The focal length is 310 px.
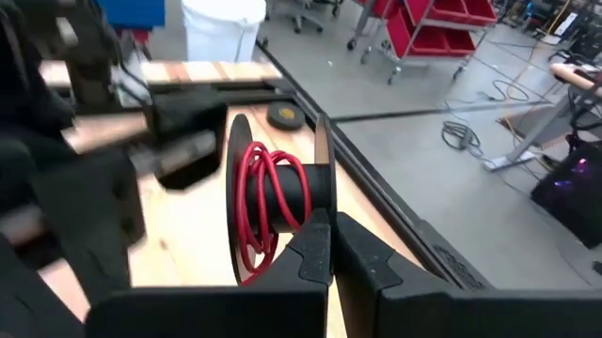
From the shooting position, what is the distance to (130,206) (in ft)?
0.414

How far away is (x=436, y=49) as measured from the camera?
295.7 centimetres

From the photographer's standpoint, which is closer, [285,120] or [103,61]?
[103,61]

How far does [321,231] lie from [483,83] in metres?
4.394

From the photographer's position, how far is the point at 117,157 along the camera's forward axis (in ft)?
0.377

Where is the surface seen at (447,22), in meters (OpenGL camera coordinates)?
(1.348, 1.389, -2.811)

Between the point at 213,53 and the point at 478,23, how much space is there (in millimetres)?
2755

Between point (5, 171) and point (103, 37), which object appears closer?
point (5, 171)

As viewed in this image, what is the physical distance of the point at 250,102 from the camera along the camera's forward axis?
0.625 metres

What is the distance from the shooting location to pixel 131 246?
138 millimetres

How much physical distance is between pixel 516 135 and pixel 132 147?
3.419m

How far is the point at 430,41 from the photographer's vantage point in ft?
9.667

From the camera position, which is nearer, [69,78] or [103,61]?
[103,61]

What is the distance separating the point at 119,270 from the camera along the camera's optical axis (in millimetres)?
103

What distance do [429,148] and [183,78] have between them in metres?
2.019

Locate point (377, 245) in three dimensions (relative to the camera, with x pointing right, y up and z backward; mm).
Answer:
(19, -19, -77)

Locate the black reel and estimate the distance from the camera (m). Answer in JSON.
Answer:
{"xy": [318, 186], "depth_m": 0.121}

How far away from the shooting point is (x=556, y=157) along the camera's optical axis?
2.637 m
